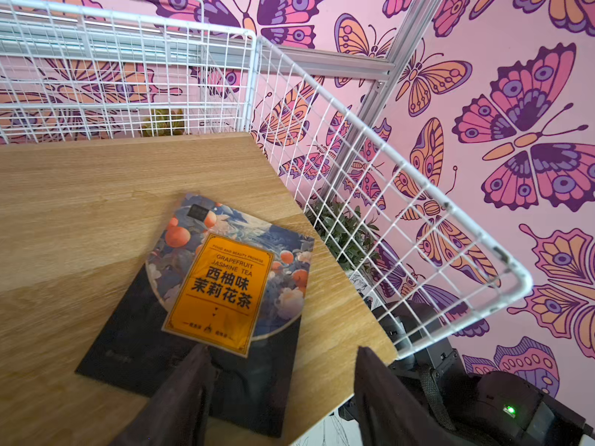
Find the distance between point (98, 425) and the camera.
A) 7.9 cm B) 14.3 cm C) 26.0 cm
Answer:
A
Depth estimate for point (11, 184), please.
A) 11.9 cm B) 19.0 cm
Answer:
A
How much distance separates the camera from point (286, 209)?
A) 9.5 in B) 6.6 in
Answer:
B
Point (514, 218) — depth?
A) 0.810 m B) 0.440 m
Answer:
B
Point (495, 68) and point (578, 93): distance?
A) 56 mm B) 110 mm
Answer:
B
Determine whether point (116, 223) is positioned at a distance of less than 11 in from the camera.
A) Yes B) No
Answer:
A
